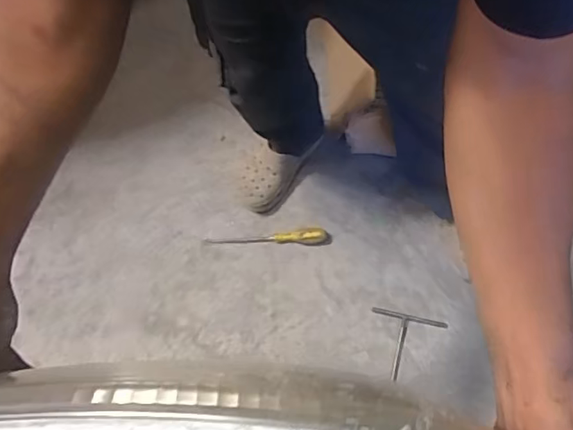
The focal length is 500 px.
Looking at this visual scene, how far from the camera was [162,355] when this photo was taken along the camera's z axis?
1.172 m

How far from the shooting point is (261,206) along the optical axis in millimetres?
1140

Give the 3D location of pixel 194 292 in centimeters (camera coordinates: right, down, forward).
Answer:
(-19.5, 17.0, 117.4)

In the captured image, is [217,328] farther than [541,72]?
Yes

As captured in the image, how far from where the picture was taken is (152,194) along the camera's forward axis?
3.873ft

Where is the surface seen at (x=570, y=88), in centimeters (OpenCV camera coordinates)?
(18.0, -8.0, 29.2)

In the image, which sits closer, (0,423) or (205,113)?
(0,423)

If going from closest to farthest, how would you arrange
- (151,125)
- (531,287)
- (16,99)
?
(531,287) → (16,99) → (151,125)

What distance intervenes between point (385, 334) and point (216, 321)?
369 millimetres

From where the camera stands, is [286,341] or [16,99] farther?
[286,341]

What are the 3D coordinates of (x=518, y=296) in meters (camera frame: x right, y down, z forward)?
(0.157, 0.055, 0.325)

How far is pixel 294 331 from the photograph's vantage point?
1102 millimetres

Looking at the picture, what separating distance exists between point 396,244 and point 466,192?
79.9cm

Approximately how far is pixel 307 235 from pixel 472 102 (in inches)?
32.11

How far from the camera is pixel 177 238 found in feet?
3.904

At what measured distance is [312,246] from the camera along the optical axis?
44.49 inches

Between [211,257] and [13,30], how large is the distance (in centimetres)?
85.7

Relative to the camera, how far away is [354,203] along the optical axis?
116.5 centimetres

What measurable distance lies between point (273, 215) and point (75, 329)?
463 mm

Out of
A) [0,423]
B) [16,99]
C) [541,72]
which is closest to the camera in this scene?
[0,423]

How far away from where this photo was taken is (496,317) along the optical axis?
1.103 ft

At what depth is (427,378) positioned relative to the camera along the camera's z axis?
1.032 metres

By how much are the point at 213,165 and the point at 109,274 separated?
326 millimetres
